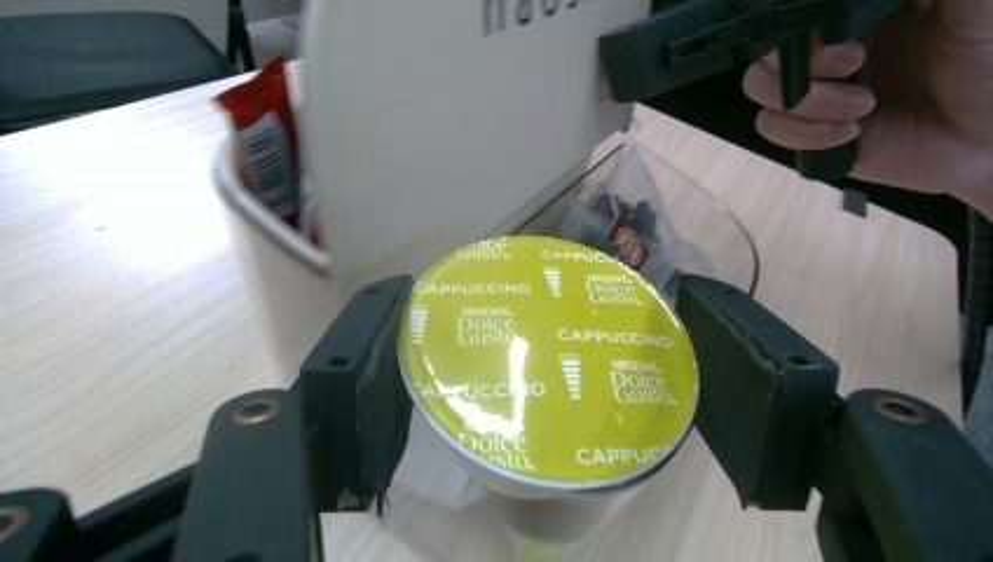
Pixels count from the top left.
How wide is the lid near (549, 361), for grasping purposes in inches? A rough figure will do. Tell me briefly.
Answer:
Just about 2 in.
